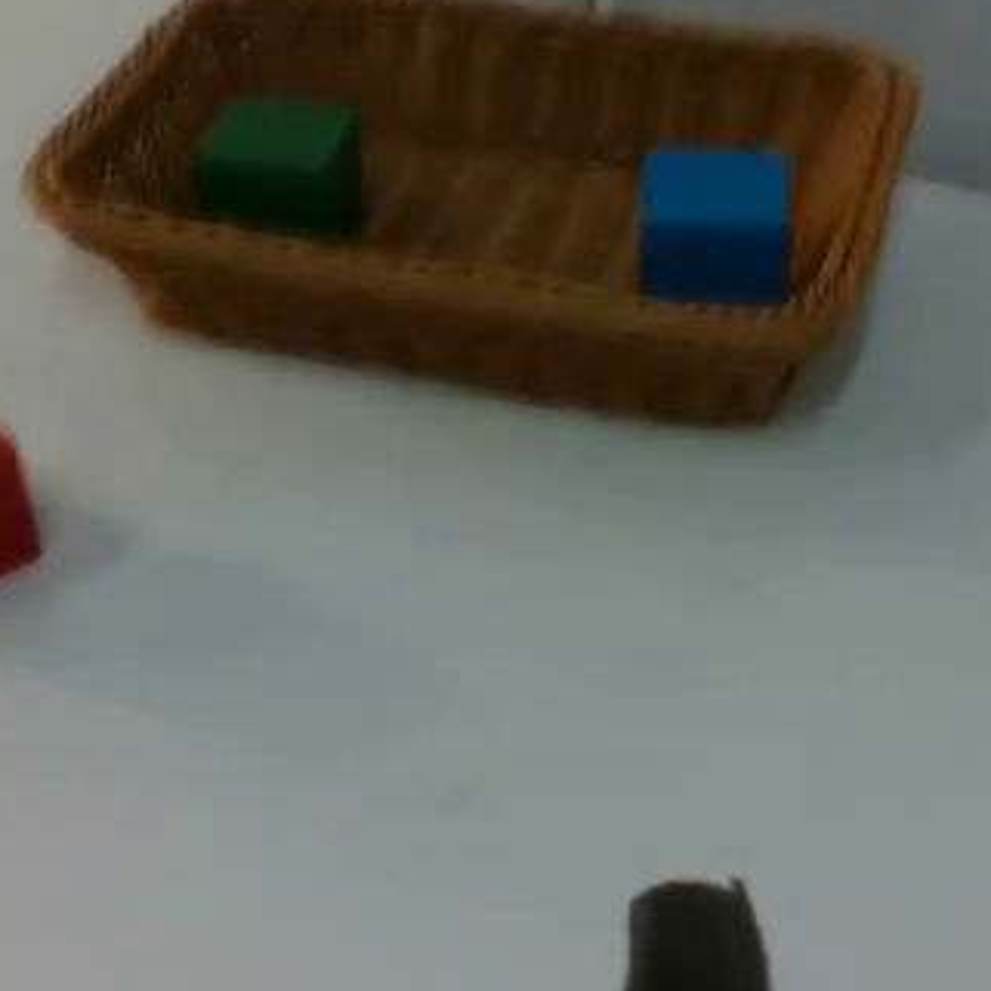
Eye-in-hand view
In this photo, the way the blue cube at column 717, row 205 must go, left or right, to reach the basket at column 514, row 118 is left.
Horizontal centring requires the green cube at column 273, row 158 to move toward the right.
